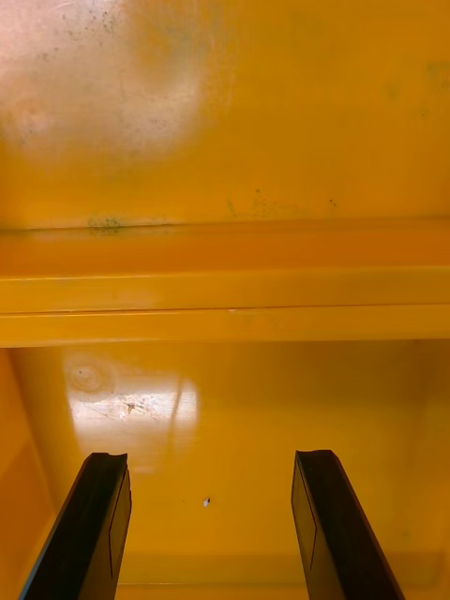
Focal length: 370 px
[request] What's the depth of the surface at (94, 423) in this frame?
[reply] Estimated at 24.6 centimeters.
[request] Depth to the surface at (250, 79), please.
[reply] Close to 16.9 centimeters.
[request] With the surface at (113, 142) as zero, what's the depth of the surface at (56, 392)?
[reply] It's 5.7 centimeters deeper.
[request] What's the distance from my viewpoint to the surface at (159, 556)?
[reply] The camera is 29.5 centimeters from the surface at (159, 556).
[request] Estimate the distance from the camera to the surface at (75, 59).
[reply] The depth is 16.8 centimeters.
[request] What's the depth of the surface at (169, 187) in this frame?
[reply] The camera is 18.8 centimeters from the surface at (169, 187).
